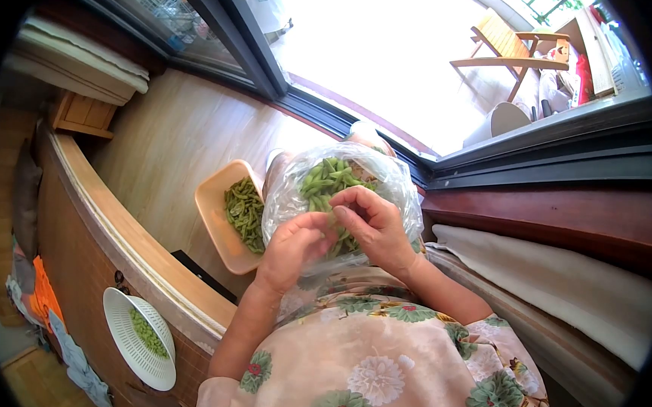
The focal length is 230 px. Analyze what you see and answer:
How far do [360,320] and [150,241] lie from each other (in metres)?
0.666

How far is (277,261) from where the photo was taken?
275mm

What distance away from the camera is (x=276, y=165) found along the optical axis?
0.437 metres

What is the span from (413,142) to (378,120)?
15.9cm

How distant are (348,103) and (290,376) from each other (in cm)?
88.9

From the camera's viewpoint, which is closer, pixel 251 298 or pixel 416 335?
pixel 416 335

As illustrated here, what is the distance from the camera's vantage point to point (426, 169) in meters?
0.867

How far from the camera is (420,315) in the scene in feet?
0.746

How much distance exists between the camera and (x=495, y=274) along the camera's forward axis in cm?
36.4

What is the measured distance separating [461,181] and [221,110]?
979 mm

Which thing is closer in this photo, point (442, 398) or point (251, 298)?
point (442, 398)

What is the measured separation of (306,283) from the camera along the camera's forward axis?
1.233 ft

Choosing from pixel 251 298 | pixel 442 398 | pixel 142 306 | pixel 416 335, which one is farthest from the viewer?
pixel 142 306

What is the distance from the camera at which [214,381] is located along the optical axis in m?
0.230

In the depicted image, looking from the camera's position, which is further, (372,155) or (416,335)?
(372,155)

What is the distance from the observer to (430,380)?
0.156m

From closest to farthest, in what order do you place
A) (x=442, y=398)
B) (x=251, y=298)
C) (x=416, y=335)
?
1. (x=442, y=398)
2. (x=416, y=335)
3. (x=251, y=298)

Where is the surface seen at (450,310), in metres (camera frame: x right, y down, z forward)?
(0.182, 0.152, 0.274)

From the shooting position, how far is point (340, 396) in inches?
6.70

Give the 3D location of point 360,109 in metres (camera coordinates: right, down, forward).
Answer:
(0.136, -0.370, 0.855)

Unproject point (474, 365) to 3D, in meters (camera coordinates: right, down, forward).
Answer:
(0.163, 0.172, 0.165)

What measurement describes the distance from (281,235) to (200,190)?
21.03 inches

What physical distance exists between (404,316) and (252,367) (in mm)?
183
